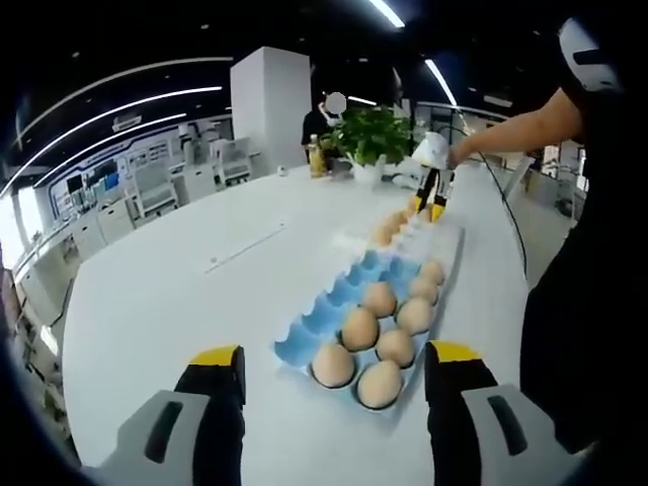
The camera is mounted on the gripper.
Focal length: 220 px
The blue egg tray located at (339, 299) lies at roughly 28.4 cm from the camera.
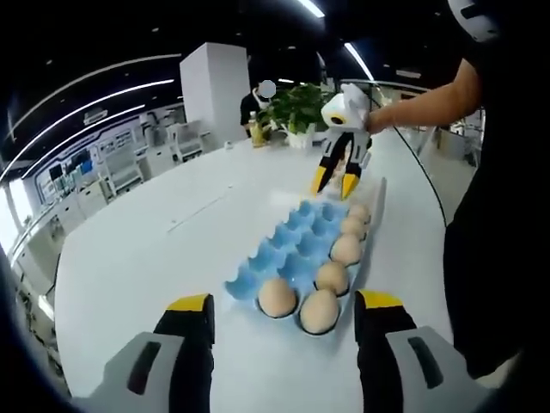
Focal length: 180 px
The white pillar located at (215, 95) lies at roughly 246.9 cm from the camera.
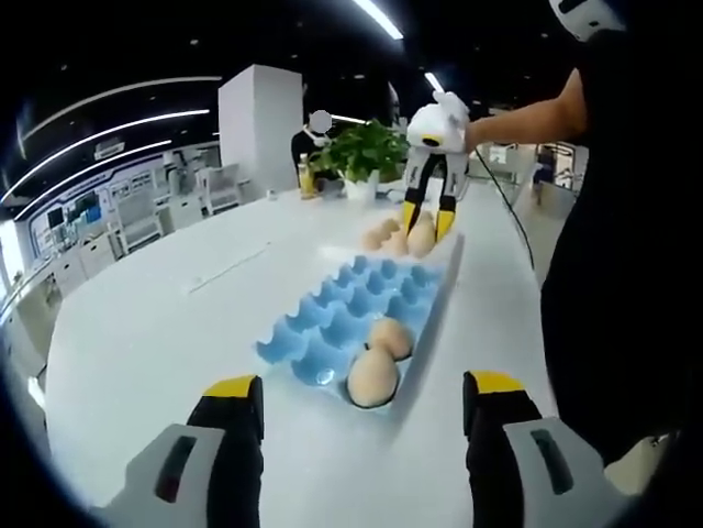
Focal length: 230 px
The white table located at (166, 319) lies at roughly 28.1 cm from the camera.
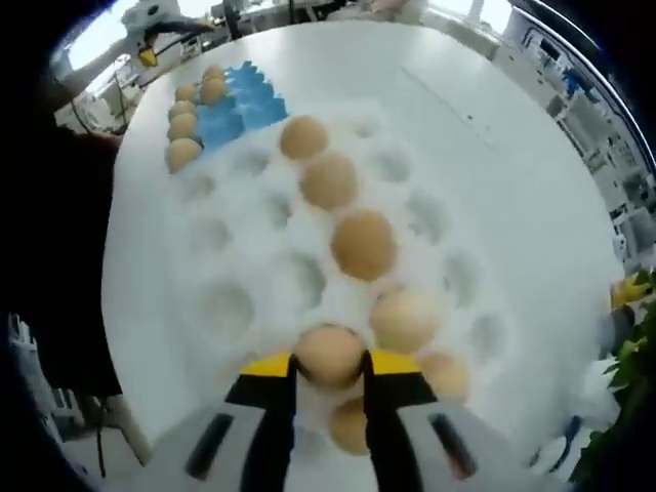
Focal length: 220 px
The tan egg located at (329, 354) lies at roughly 9.7 cm from the camera.
